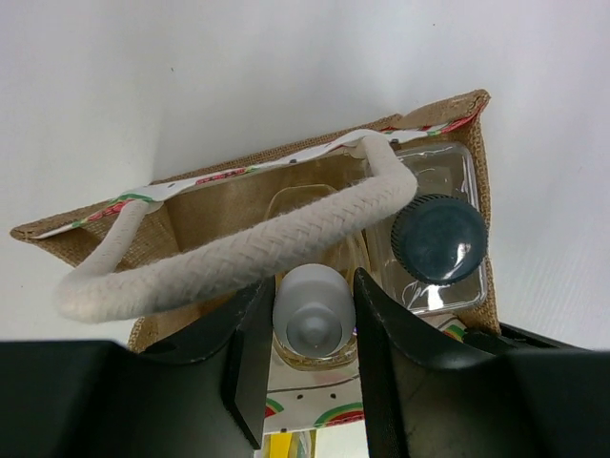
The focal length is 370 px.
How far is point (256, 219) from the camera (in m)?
0.317
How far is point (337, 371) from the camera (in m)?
0.215
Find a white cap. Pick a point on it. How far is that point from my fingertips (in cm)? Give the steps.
Where the fingertips would meet: pixel (312, 277), depth ≈ 14.9 cm
White cap: pixel (315, 312), depth ≈ 12.3 cm
Ahead = object depth − fingertip depth = 12.3 − 14.9 = -2.6 cm
Right of the fingertips ≈ 0.1 cm
Down from the fingertips ≈ 0.8 cm
Total distance = √(ahead² + right² + down²) = √((-2.6)² + 0.1² + 0.8²) = 2.7 cm
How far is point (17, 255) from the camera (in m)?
0.329
